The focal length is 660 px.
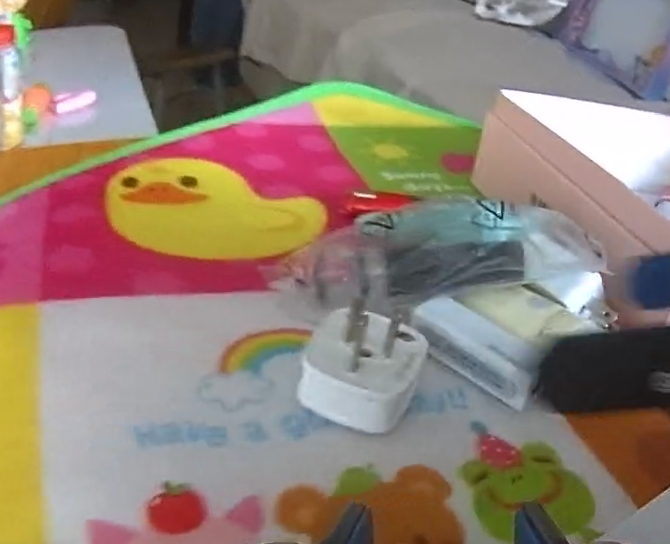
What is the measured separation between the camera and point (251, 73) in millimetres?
1920

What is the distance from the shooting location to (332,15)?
1431mm

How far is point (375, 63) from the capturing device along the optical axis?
118.8 centimetres

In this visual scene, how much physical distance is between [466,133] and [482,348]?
301 millimetres

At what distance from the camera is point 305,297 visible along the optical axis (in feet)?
0.987

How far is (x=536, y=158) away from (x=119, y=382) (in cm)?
25.3

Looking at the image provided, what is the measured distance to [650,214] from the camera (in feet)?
0.901

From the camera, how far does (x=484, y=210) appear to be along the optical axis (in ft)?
0.991

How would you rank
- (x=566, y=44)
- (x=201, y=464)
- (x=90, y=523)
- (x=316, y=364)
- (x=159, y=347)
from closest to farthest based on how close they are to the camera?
(x=90, y=523)
(x=201, y=464)
(x=316, y=364)
(x=159, y=347)
(x=566, y=44)

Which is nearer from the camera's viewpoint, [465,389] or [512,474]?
[512,474]

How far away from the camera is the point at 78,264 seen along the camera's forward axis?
295 mm

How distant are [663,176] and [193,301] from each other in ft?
1.240

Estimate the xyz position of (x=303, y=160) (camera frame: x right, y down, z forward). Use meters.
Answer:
(-0.022, -0.075, 0.440)

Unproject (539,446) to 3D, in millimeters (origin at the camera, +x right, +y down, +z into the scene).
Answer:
(77, 65, 235)

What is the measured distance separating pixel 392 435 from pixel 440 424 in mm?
21

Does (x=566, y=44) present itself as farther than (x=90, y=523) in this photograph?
Yes

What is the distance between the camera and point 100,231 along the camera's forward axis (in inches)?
12.73
